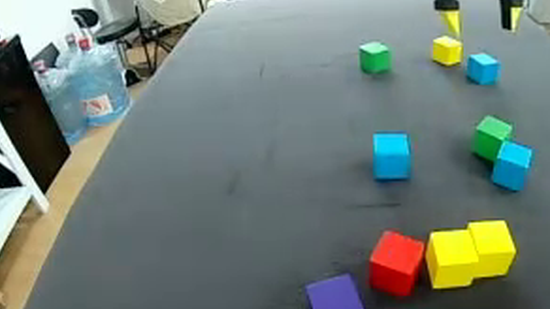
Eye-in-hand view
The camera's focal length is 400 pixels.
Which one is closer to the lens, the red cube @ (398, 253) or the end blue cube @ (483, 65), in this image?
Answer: the red cube
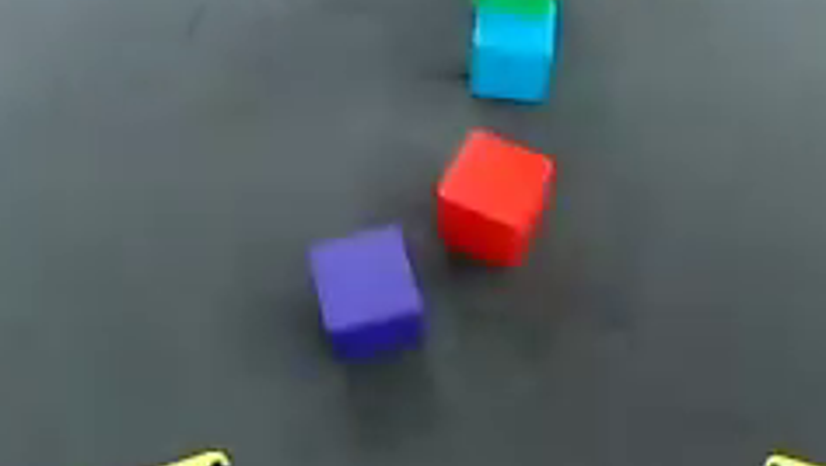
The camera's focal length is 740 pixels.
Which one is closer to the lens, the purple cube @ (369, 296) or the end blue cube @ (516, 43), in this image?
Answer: the purple cube
